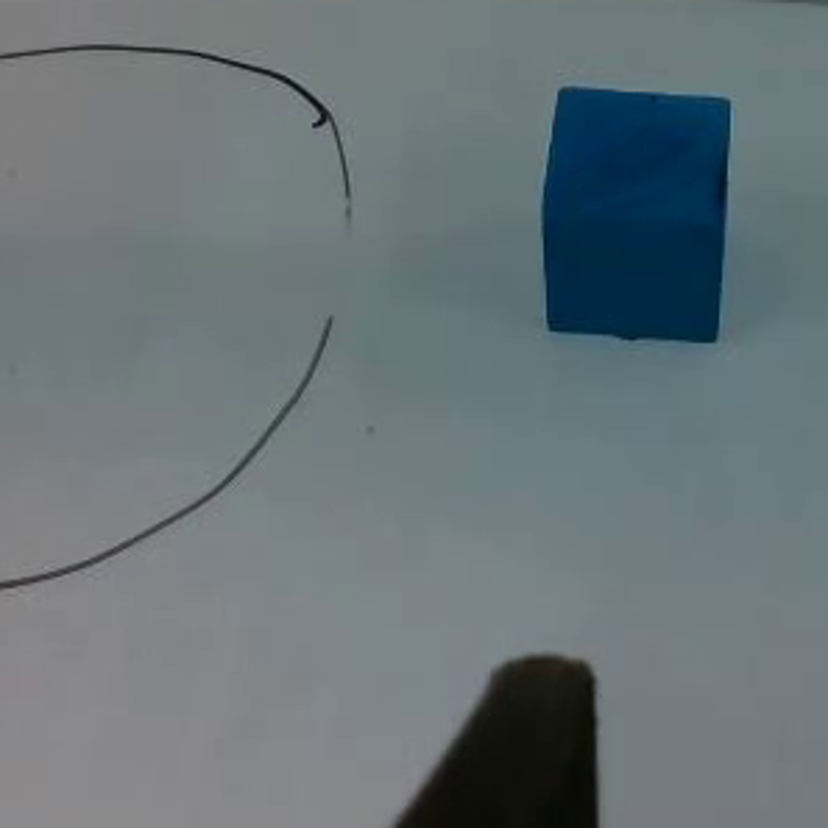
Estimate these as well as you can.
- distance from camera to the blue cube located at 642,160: 45.5 centimetres
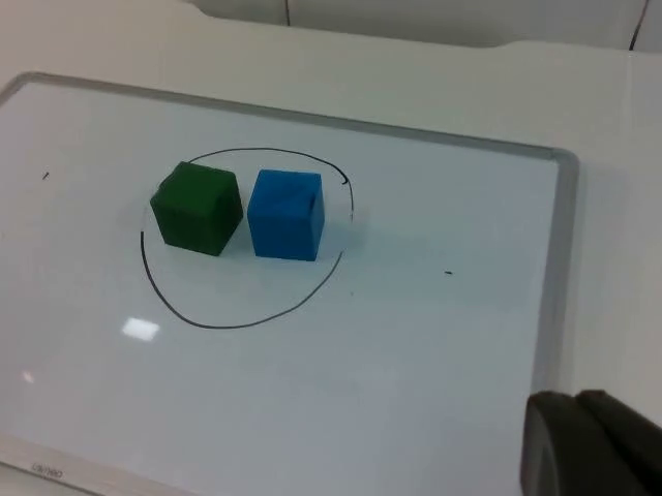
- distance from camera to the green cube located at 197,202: 47.1 centimetres
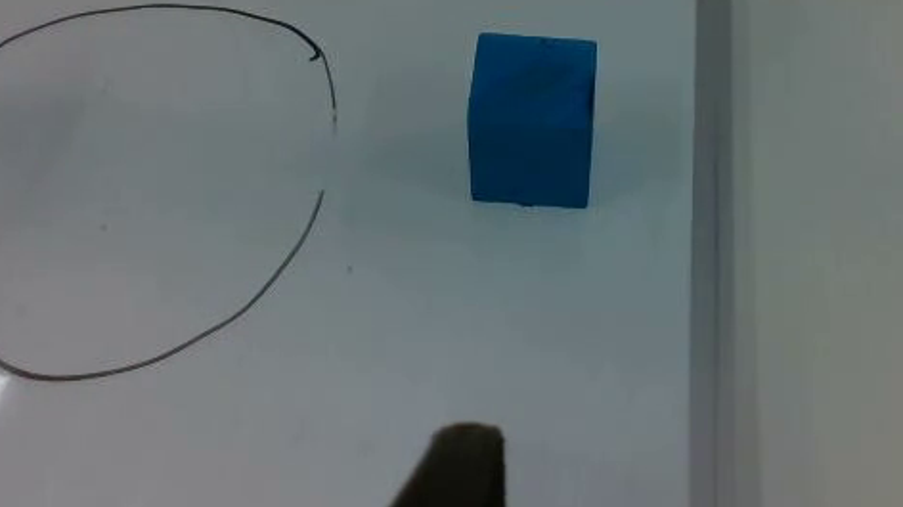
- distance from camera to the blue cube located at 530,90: 45.2 centimetres
